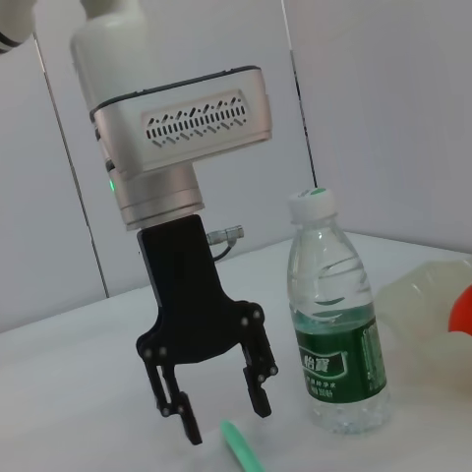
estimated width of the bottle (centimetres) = 5.9
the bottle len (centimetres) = 17.7
